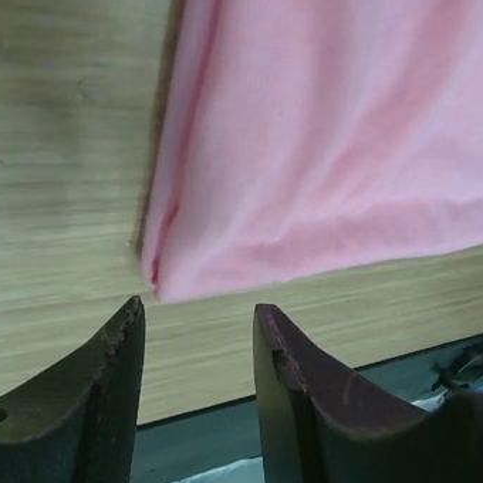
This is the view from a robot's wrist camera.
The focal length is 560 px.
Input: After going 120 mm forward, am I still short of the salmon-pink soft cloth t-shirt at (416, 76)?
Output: Nope
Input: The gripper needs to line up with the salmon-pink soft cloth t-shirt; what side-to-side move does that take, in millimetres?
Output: 60 right
